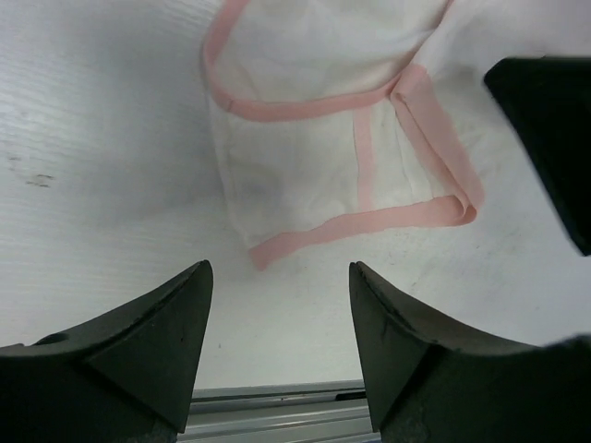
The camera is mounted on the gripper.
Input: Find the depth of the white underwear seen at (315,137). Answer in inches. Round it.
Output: Estimated at 7 in.
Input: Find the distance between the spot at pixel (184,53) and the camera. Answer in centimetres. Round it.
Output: The spot at pixel (184,53) sits about 15 cm away.
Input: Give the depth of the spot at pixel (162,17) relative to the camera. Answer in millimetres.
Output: The spot at pixel (162,17) sits about 140 mm away.
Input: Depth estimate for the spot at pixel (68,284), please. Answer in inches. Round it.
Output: Approximately 7 in.
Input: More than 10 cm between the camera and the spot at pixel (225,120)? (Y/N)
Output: Y
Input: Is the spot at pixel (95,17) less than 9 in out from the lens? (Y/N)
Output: Y
